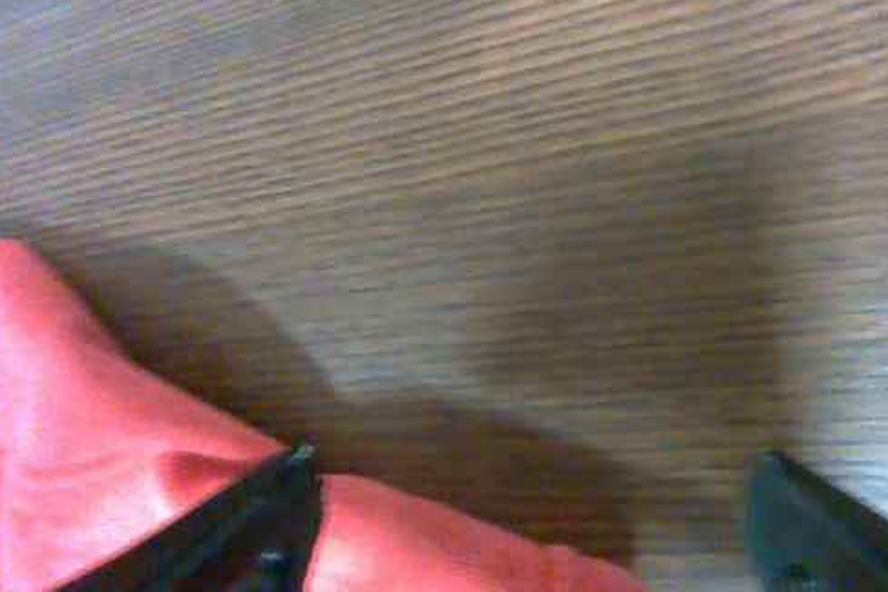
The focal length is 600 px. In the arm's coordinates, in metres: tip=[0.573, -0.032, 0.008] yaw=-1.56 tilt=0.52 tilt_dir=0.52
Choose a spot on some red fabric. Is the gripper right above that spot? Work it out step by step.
Red fabric: at (94, 452)
Where the gripper would land: (556, 450)
Offset right in the picture ~ -0.095 m
Offset up in the picture ~ -0.005 m
Picture right, in the arm's axes = (cos(yaw), sin(yaw)) = (cos(-1.56), sin(-1.56)) = (0.011, -1.000)
Picture up, in the arm's axes = (-sin(yaw), cos(yaw)) = (1.000, 0.011)
Move = offset right * picture right + offset up * picture up = -0.095 * (0.011, -1.000) + (-0.005) * (1.000, 0.011) = (-0.006, 0.095) m
Goal = tip + move = (0.573, -0.032) + (-0.006, 0.095) = (0.567, 0.063) m
Length of the move = sqrt((-0.006)**2 + 0.095**2) = 0.095 m
Lined up (within 0.02 m)? 0.095 >= 0.02, so no
